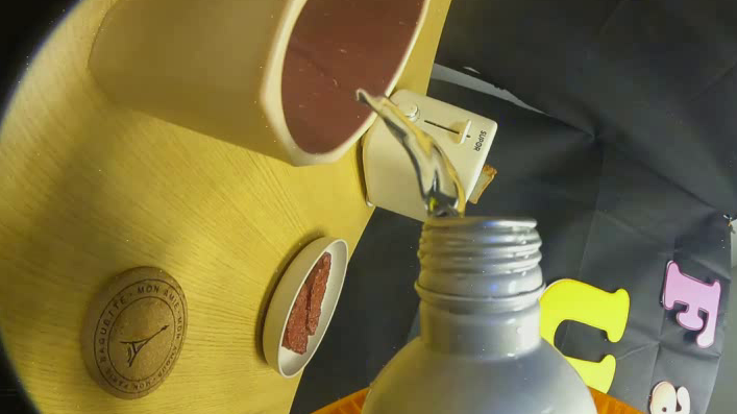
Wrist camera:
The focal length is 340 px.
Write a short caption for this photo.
Pouring clear liquid from a metal bottle
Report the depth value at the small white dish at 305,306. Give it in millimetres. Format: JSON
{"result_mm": 373}
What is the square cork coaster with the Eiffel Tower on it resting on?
The coaster is round; it's on the wooden table.
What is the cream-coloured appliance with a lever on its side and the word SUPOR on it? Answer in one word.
Toaster
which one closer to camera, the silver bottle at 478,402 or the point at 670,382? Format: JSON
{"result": "silver bottle at 478,402"}
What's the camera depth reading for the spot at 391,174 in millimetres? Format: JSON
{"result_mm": 424}
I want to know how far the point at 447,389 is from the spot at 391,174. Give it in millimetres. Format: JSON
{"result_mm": 370}
